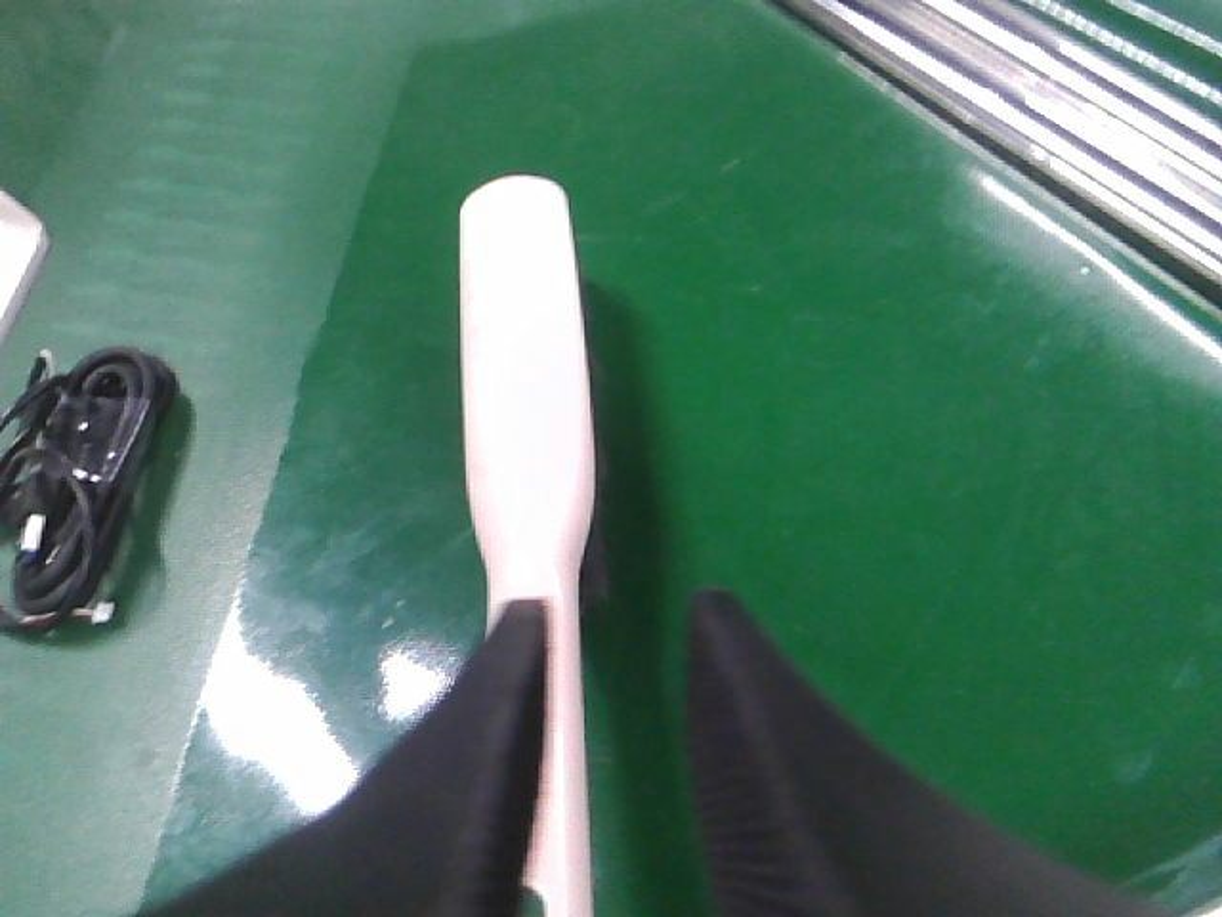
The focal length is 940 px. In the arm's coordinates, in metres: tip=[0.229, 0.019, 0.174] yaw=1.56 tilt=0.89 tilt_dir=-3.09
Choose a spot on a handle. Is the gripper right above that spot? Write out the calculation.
Handle: pixel (527, 428)
Where the gripper would land: (645, 832)
Offset right in the picture ≈ -0.031 m
Offset up in the picture ≈ 0.101 m
Picture right, in the arm's axes = (cos(yaw), sin(yaw)) = (cos(1.56), sin(1.56)) = (0.011, 1.000)
Picture up, in the arm's axes = (-sin(yaw), cos(yaw)) = (-1.000, 0.011)
Move = offset right × picture right + offset up × picture up = -0.031 × (0.011, 1.000) + 0.101 × (-1.000, 0.011) = (-0.101, -0.030) m
New position = tip + move = (0.229, 0.019) + (-0.101, -0.030) = (0.128, -0.011) m
Length of the move = √((-0.101)² + (-0.030)²) = 0.105 m
Lined up (within 0.02 m)? 0.105 ≥ 0.02, so no
